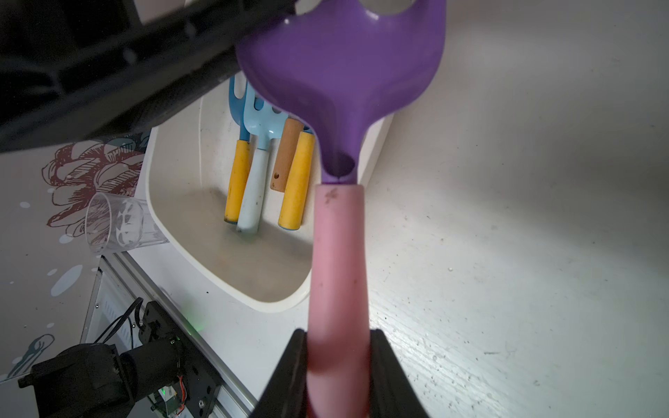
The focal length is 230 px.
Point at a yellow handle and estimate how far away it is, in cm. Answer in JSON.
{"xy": [242, 154], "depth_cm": 30.1}
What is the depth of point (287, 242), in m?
0.283
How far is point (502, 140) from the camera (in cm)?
19.5
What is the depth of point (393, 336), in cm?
22.6
